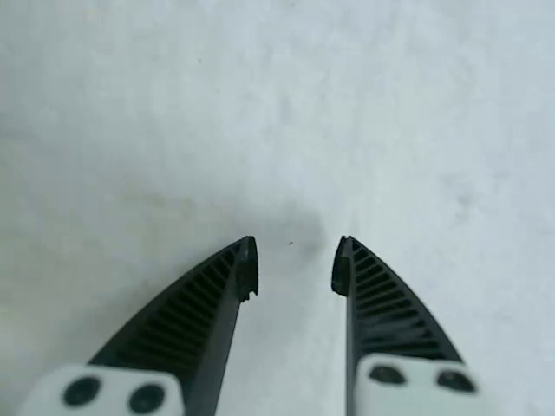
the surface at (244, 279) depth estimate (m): 0.12
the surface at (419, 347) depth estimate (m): 0.09
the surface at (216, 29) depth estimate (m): 0.12
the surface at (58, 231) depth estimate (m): 0.12
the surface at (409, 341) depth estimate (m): 0.09
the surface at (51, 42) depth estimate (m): 0.11
